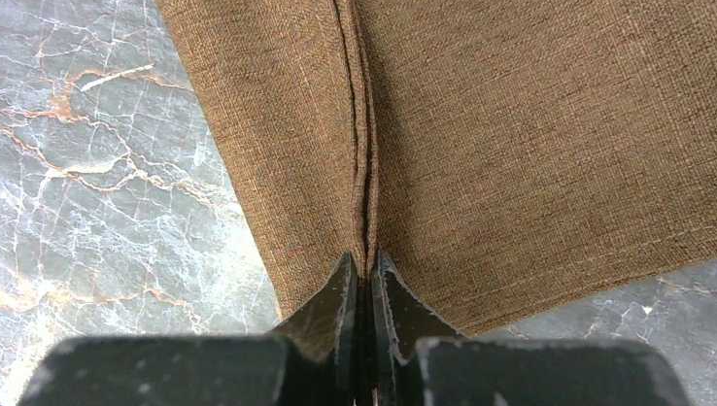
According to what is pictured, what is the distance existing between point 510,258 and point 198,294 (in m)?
0.12

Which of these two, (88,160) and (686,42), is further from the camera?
(88,160)

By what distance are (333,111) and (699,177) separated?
4.70 inches

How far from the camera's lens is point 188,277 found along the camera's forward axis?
0.564ft

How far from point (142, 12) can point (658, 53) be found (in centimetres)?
18.6

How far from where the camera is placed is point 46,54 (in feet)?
0.59

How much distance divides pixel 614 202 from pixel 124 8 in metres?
0.20

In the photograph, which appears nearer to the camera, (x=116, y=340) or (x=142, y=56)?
(x=116, y=340)

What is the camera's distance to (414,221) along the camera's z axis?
147 mm

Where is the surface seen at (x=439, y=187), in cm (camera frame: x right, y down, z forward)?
(2.8, -0.5, 14.5)

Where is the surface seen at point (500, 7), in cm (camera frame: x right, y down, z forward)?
(4.7, -6.5, 13.9)

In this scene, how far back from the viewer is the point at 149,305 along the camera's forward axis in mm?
176

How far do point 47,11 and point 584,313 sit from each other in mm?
241

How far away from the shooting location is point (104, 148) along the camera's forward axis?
0.578 ft

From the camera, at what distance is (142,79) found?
17.1 cm

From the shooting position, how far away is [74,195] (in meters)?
0.18

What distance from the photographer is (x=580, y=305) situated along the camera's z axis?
14.4 cm

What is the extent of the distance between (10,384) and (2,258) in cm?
5.8

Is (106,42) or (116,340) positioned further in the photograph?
(106,42)

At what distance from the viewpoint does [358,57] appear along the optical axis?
0.14m

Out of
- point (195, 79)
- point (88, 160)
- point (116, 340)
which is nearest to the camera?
point (116, 340)

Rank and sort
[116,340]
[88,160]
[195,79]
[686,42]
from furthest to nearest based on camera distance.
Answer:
[88,160]
[195,79]
[686,42]
[116,340]

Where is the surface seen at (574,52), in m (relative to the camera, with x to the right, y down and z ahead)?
(0.070, -0.049, 0.134)
